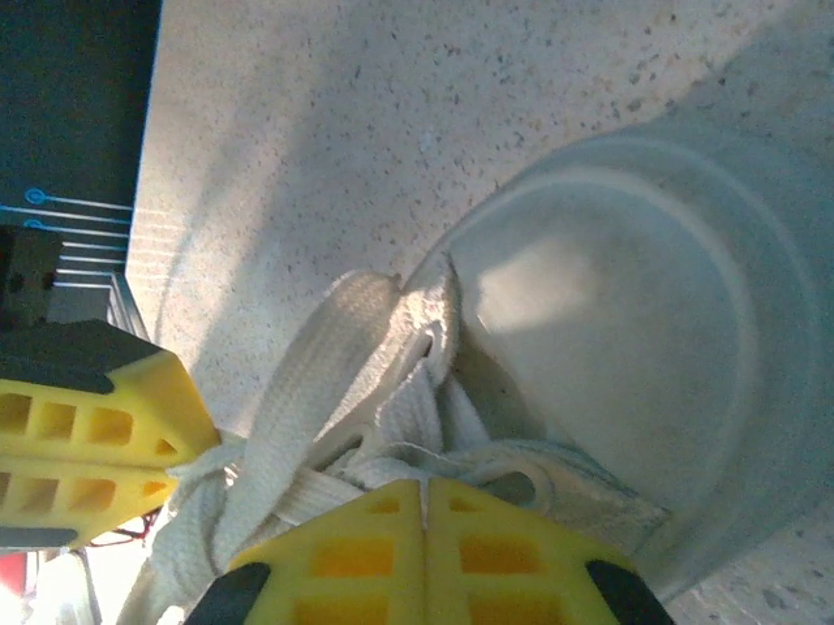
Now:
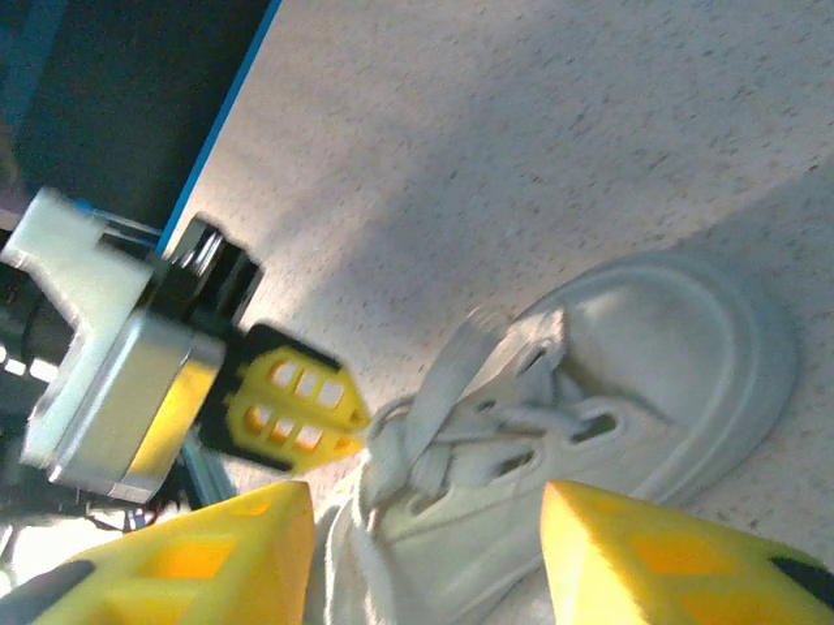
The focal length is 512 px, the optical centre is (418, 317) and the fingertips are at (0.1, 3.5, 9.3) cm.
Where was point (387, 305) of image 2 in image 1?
[310, 266]
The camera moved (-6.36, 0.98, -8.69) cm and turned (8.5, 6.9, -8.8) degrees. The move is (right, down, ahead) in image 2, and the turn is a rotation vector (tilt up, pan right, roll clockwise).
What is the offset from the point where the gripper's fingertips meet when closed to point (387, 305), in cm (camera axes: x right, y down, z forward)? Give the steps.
Match in image 1: (310, 266)
Lens distortion: small
Without the rotation = (310, 266) rotated by (-8.5, -6.9, 8.8) degrees = (248, 320)
Shift in x = 248 - 387 = -139 px
Pixels from centre = 248 - 418 = -170 px
Depth = (focal length · move right - pixels from centre · move ahead) / shift = (512 · (-6.36) - (-170) · (-8.69)) / (-139) = (-3256.32 - 1477.3) / (-139) = -4733.62 / (-139) = 34.1 cm
Right of the camera = (x - centre x) · depth / focal length = (387 - 418) · 34.1 / 512 = -2.1 cm
Down from the camera = (y - centre y) · depth / focal length = (305 - 317) · 34.1 / 512 = -0.8 cm
From the fingertips = (right, down, depth) - fingertips = (-2.1, -0.8, 34.1) - (0.1, 3.5, 9.3) = (-2.2, -4.3, 24.8) cm
Between the fingers? no
